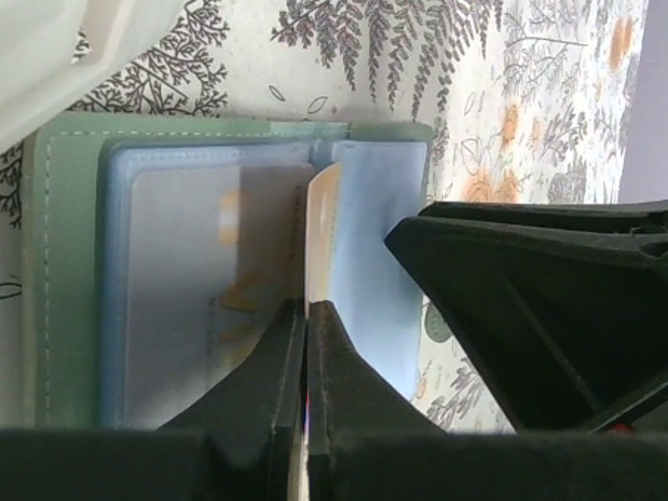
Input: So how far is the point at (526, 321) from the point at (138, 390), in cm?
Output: 10.9 cm.
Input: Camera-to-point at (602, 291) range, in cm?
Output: 16.8 cm.
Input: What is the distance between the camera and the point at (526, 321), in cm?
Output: 18.3 cm.
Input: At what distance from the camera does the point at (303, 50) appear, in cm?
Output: 16.2 cm.
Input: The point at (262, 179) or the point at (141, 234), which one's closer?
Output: The point at (141, 234).
